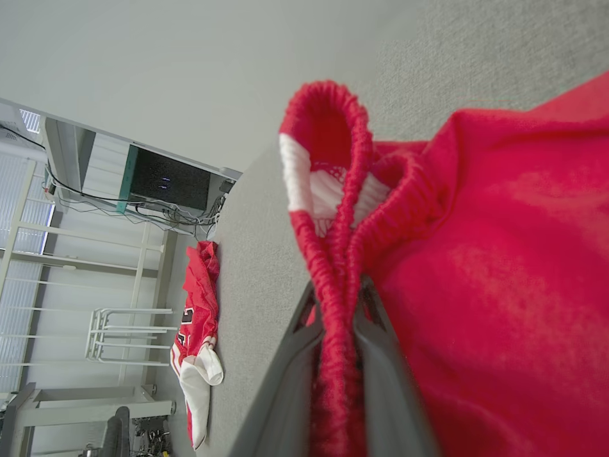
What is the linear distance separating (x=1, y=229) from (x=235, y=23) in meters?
2.801

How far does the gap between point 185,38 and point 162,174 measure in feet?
4.058

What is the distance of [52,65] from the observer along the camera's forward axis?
2.407 feet

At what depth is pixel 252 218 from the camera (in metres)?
0.418

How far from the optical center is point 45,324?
8.071 feet

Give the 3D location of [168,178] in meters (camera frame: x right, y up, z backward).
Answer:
(-0.735, 0.272, -1.785)

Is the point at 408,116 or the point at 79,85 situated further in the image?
the point at 79,85

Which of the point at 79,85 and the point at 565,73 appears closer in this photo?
the point at 565,73

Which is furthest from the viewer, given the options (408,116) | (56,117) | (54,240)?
(54,240)

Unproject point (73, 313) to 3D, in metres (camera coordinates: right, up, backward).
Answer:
(-1.748, -0.644, -2.514)

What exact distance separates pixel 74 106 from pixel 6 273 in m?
2.210

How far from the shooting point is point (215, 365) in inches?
14.76

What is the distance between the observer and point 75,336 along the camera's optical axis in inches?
98.98

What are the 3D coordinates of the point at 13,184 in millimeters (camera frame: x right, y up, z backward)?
(-2143, 321, -2436)

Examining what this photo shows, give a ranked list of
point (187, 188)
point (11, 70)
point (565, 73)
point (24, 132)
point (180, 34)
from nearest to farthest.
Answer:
1. point (565, 73)
2. point (180, 34)
3. point (11, 70)
4. point (24, 132)
5. point (187, 188)

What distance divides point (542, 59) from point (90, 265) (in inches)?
117.71

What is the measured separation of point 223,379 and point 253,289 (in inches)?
4.36

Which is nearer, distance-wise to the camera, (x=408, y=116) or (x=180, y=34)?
(x=408, y=116)

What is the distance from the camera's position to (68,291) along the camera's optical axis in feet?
8.136

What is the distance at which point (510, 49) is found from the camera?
15.5 cm

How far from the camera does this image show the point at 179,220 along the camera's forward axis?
192.2 cm

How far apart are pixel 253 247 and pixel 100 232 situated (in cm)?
263.3

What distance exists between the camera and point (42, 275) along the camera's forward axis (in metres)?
2.421
